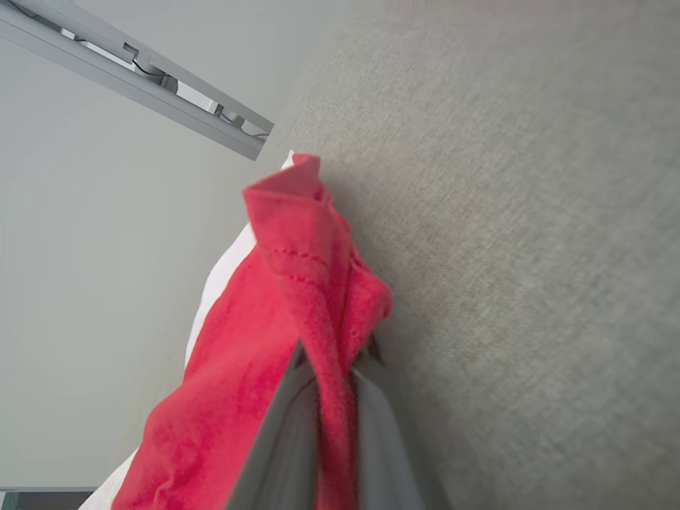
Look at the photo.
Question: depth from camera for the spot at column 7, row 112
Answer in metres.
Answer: 0.465

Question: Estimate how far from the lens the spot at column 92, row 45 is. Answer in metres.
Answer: 0.476

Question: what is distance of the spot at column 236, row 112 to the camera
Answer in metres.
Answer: 0.587

